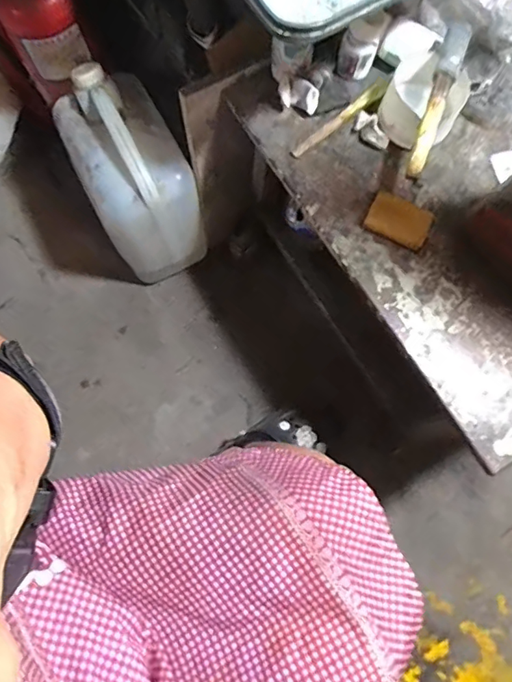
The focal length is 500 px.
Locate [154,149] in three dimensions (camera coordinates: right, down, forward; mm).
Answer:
(-150, -284, 735)

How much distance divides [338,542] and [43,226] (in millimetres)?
830

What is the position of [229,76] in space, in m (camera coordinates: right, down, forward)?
(-0.034, -0.327, 0.614)

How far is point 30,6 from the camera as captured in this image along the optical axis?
0.689 metres

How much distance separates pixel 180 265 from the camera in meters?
0.922

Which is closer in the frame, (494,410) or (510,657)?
(494,410)

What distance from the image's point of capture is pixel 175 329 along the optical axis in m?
0.947

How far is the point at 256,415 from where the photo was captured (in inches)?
35.21

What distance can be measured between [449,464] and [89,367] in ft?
2.182

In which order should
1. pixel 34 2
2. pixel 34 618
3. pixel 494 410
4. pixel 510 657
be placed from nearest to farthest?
pixel 34 618 < pixel 494 410 < pixel 34 2 < pixel 510 657

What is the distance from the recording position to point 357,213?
0.589m

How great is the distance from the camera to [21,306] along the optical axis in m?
0.981

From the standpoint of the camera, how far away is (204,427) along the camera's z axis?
0.893 metres

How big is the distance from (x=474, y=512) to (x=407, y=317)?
1.632 feet

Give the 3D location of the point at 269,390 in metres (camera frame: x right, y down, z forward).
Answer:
(0.025, 0.088, 0.899)

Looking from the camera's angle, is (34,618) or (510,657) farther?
(510,657)

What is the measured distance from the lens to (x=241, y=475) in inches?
18.92

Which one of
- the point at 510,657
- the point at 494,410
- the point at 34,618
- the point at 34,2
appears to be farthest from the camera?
the point at 510,657

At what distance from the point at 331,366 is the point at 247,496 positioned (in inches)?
17.69

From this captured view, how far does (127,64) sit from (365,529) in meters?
0.783

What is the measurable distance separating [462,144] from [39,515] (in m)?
0.618

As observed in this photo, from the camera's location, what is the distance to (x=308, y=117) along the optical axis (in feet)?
2.016

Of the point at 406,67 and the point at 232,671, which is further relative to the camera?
the point at 406,67
